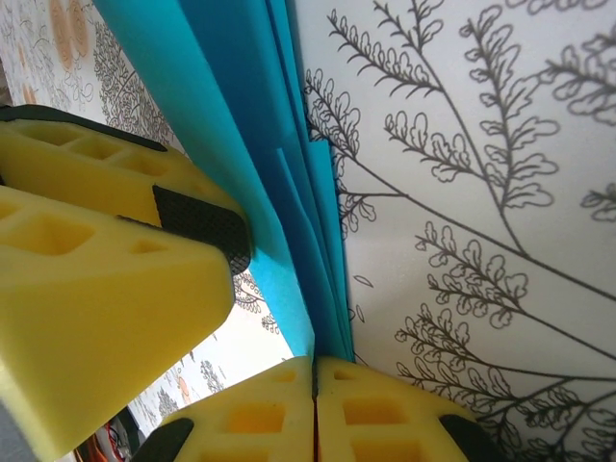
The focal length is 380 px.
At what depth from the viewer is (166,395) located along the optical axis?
23.2 cm

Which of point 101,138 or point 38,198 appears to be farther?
point 101,138

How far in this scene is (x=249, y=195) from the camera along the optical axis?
8.4cm

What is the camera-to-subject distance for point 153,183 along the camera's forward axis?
0.085 meters

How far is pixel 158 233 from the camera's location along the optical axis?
0.068m

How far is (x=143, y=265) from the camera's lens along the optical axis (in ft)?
0.198

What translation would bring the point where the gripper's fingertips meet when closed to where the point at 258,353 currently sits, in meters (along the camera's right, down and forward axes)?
(-0.018, 0.004, 0.028)

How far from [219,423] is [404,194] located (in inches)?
1.94

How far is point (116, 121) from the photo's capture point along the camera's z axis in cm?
17.5

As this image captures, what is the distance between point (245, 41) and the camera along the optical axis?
75 millimetres

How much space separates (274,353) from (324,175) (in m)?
0.063

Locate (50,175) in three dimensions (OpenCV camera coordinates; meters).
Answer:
(-0.059, -0.013, 0.085)

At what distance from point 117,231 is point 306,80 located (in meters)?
0.046

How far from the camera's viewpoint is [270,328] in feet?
0.366

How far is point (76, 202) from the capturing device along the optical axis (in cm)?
8.7

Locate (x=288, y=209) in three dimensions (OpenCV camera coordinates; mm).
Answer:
(-5, -5, 81)

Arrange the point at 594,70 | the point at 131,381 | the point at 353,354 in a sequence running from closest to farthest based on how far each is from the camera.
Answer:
the point at 594,70, the point at 131,381, the point at 353,354

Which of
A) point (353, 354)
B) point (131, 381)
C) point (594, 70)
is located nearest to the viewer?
point (594, 70)

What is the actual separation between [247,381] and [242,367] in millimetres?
61

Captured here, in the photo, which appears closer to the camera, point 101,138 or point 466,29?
point 466,29

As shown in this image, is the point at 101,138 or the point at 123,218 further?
the point at 101,138

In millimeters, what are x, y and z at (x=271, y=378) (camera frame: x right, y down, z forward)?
(-8, 31, 77)

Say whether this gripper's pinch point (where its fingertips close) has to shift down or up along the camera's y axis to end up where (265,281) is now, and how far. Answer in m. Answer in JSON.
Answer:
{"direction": "up", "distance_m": 0.023}

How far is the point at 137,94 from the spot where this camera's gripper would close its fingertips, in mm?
125

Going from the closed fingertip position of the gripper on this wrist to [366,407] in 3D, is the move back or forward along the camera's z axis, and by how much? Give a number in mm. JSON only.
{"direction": "back", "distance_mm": 22}

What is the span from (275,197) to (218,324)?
0.029 metres

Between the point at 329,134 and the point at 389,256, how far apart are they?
0.027 meters
